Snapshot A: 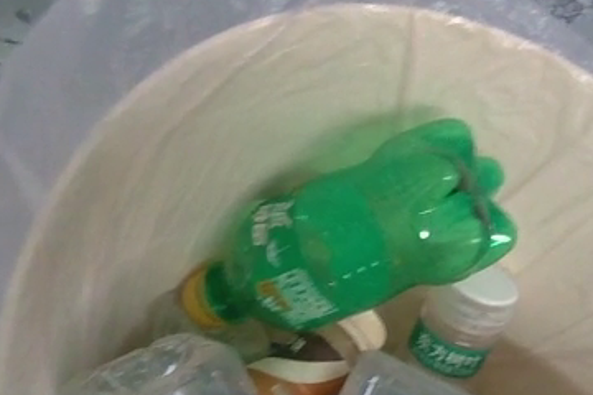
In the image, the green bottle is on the right.
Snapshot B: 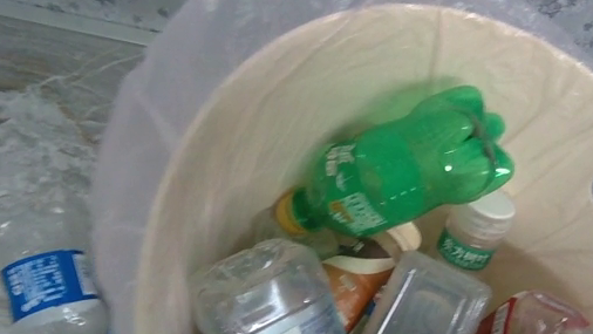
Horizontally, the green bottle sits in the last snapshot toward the right.
